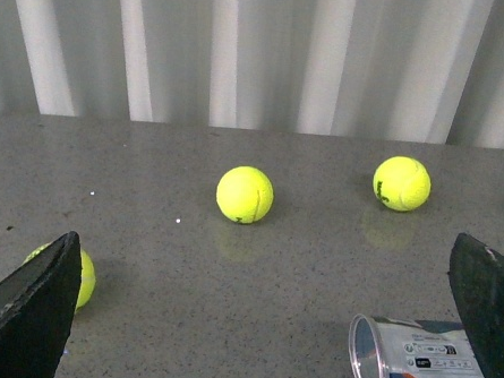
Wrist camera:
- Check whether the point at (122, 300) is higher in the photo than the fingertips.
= no
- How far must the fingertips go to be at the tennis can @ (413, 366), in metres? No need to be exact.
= 0.28
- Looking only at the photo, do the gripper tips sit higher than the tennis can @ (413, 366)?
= yes
